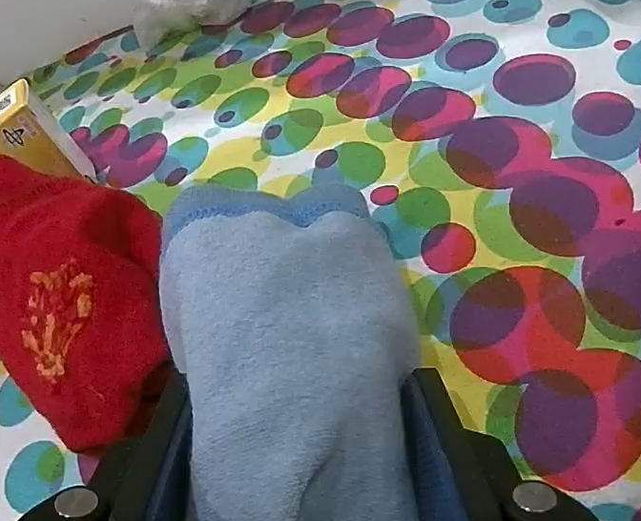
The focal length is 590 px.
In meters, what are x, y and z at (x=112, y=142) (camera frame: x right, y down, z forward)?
(-0.095, -0.053, 0.251)

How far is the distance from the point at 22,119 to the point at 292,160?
10.6 centimetres

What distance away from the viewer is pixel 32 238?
0.492 ft

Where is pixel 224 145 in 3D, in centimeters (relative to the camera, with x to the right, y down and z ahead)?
(-3.6, -4.3, 21.7)

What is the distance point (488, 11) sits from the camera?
212 mm

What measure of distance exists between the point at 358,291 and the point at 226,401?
0.04 m

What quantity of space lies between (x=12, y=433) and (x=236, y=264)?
11.2 cm

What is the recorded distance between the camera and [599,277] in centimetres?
12.9

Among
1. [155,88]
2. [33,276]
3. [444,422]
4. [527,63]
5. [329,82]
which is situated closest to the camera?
[444,422]

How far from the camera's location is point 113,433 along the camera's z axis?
13.5 centimetres

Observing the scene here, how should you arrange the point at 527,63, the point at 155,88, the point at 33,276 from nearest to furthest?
the point at 33,276 < the point at 527,63 < the point at 155,88

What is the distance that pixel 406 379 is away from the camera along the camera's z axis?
0.11 m

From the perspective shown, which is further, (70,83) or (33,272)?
(70,83)

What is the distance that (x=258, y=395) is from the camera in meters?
0.10

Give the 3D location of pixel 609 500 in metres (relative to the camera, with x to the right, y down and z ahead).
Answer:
(0.057, 0.047, 0.098)

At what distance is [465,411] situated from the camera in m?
0.12

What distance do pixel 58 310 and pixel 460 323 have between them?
10.0 cm

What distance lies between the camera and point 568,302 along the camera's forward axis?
0.423 ft

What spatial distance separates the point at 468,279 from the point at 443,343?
1.9 centimetres

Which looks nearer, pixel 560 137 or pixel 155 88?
pixel 560 137

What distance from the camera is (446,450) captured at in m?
0.09

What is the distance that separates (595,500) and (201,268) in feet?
0.30

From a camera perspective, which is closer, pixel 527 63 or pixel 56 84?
pixel 527 63
